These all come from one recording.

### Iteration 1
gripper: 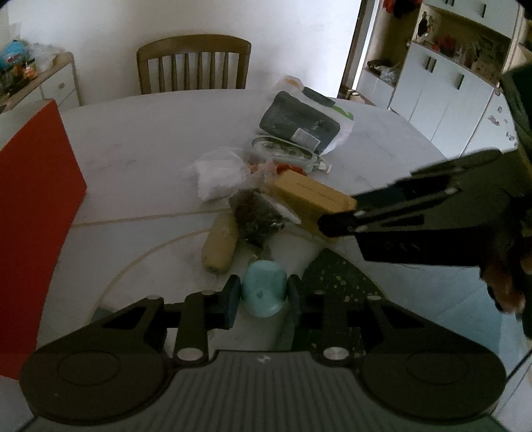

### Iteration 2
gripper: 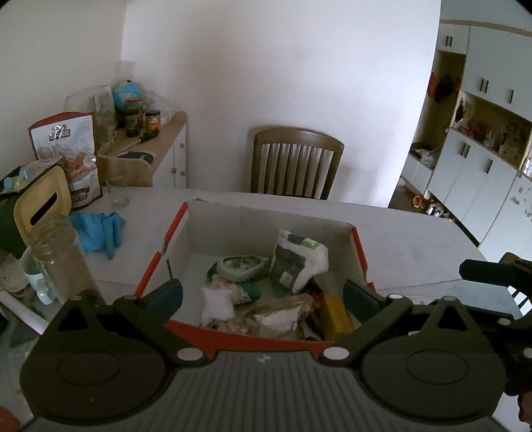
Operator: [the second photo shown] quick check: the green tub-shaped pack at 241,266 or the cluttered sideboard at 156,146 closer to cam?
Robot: The green tub-shaped pack
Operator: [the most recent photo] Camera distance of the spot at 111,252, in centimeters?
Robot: 38.4 cm
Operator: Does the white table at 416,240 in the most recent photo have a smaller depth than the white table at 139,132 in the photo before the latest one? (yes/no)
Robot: No
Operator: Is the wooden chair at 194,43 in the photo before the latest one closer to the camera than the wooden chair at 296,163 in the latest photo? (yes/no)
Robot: Yes
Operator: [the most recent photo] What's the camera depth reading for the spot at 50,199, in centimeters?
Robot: 35.9 cm
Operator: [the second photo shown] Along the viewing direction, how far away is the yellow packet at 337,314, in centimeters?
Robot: 32.0 cm
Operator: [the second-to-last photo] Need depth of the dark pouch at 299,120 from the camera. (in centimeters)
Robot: 27.7 cm
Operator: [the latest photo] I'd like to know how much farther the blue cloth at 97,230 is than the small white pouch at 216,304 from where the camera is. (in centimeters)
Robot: 7.6 cm
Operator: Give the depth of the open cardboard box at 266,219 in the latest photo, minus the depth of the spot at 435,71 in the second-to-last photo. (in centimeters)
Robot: -105.4 cm
